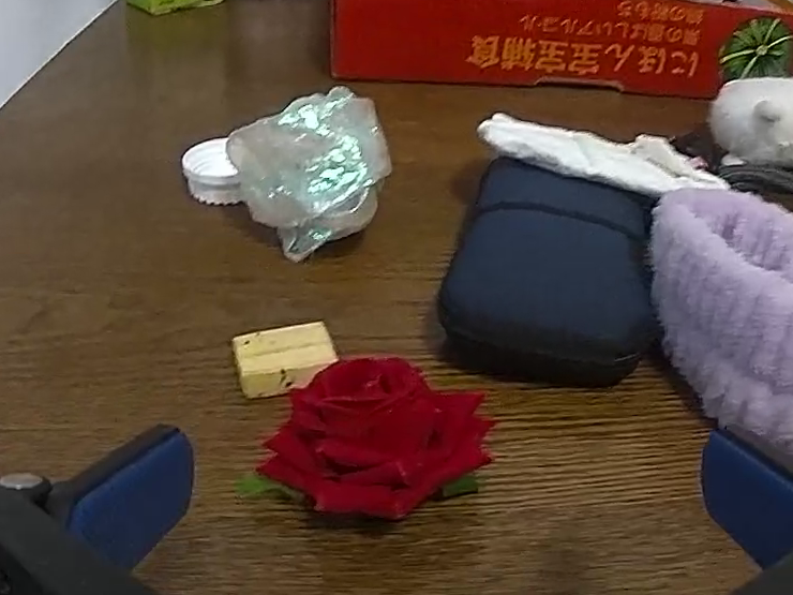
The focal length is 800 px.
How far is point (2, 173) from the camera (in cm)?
37.0
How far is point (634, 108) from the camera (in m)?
0.495
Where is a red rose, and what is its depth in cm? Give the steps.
Position in the image: (375, 435)
Endpoints: (288, 405), (461, 479)
Size in the image = √((461 − 288)² + (479 − 405)²) = 188 px
True size ≈ 4.9 cm
Distance from the camera = focal length × true size ÷ size in the image = 800 × 4.9 ÷ 188 = 20.9 cm
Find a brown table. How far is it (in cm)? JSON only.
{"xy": [46, 294], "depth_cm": 28.5}
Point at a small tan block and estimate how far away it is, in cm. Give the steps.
Position in the image: (284, 358)
Endpoints: (234, 369), (337, 352)
Size in the image = √((337 − 234)² + (369 − 352)²) = 104 px
True size ≈ 3.3 cm
Distance from the camera = focal length × true size ÷ size in the image = 800 × 3.3 ÷ 104 = 25.4 cm
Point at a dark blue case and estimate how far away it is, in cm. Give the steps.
Position in the image: (544, 267)
Endpoints: (454, 254), (654, 309)
Size in the image = √((654 − 454)² + (309 − 254)²) = 207 px
True size ≈ 7.2 cm
Distance from the camera = focal length × true size ÷ size in the image = 800 × 7.2 ÷ 207 = 27.8 cm
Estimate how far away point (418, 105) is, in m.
0.472
